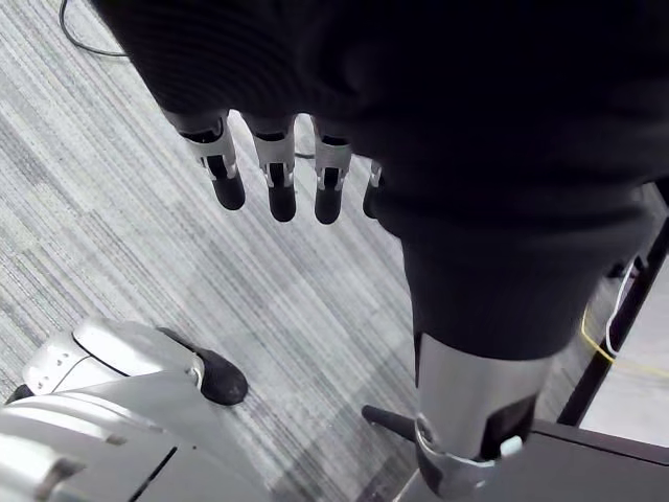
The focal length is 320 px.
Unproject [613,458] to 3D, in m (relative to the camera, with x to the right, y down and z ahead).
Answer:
(0.213, 0.156, 0.242)

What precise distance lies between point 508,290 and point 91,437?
0.240m

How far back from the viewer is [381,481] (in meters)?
0.618

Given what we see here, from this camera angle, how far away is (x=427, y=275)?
65mm

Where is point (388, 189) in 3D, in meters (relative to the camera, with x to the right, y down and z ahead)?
(0.009, -0.014, 0.060)

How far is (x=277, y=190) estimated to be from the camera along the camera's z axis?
6.95 inches

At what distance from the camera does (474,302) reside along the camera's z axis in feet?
0.205

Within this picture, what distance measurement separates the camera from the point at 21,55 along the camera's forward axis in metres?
0.493

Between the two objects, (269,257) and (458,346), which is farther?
(269,257)

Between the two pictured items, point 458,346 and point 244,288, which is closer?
point 458,346

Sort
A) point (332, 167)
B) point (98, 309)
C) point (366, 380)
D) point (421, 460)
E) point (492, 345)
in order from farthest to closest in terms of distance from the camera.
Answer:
point (366, 380) > point (98, 309) > point (332, 167) > point (421, 460) > point (492, 345)

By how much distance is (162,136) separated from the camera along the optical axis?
1.797 feet

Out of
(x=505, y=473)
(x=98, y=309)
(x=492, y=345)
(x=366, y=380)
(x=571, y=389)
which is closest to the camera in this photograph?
(x=492, y=345)

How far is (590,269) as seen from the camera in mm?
52

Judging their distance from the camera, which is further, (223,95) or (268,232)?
(268,232)

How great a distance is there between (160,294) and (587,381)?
3.247 feet

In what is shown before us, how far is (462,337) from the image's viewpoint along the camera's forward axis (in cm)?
6.8

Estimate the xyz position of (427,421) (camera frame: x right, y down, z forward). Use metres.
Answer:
(0.023, 0.044, 0.085)

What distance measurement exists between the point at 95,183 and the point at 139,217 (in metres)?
0.083

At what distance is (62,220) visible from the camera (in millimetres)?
493

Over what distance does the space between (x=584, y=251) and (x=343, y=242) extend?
0.609 m

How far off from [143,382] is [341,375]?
0.399m

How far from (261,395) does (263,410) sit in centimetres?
2.6
